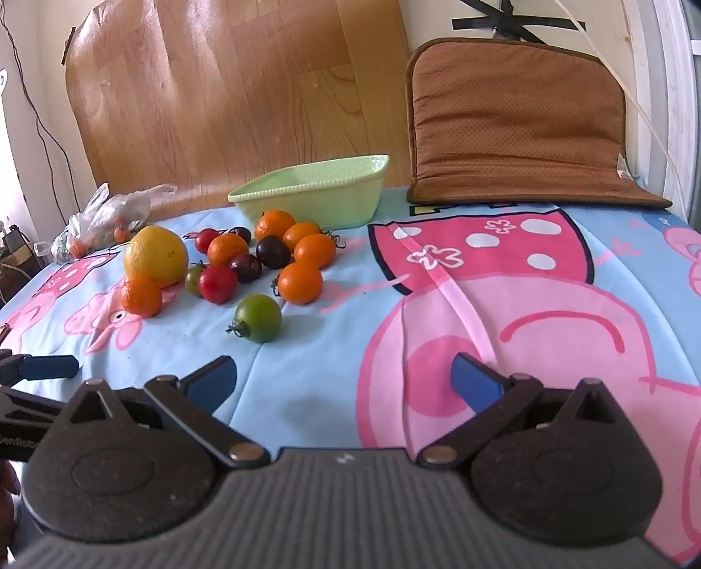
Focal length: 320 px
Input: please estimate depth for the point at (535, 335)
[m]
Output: 0.153 m
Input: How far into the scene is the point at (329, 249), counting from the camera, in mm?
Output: 258 mm
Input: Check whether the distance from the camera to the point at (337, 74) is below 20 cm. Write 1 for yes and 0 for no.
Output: 0
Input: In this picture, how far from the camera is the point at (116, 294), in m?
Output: 0.291 m
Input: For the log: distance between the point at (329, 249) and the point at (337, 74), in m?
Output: 0.338 m
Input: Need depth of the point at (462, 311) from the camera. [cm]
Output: 18.2 cm
